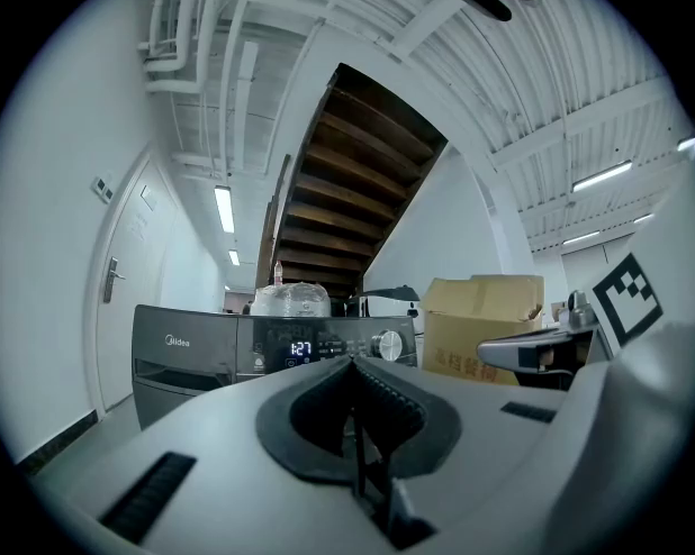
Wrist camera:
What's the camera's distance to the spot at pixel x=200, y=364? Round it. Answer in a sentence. That's 20 centimetres.
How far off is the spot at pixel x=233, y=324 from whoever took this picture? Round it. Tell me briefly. Around 23 centimetres.
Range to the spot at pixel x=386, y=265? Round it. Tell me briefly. 214 centimetres or so.
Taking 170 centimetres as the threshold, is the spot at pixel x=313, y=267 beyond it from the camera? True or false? True.
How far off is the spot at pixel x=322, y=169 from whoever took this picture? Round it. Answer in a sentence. The spot at pixel x=322, y=169 sits about 134 centimetres away.
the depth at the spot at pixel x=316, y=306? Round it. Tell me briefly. Roughly 119 centimetres from the viewpoint.
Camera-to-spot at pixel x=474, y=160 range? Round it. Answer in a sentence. That's 134 centimetres.
